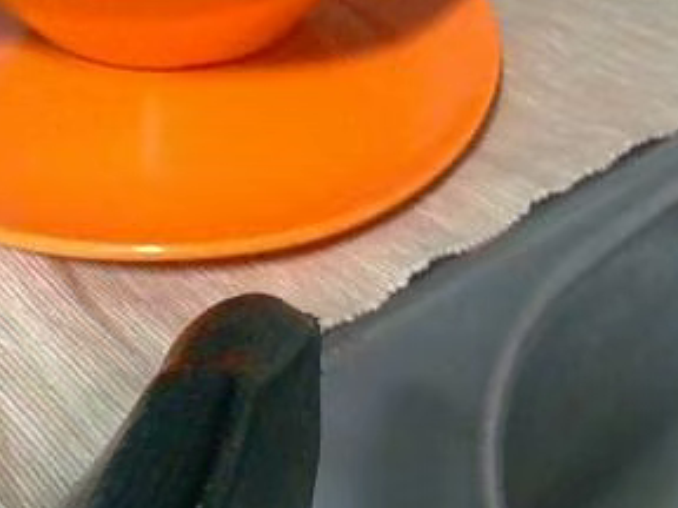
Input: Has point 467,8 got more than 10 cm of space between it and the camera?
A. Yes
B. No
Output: A
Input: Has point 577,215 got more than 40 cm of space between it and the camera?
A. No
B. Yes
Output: A
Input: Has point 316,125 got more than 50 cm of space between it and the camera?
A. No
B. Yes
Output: A
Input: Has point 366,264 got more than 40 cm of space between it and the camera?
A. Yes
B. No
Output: B
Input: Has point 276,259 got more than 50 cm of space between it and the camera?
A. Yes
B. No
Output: B
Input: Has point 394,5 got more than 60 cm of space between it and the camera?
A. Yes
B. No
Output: B
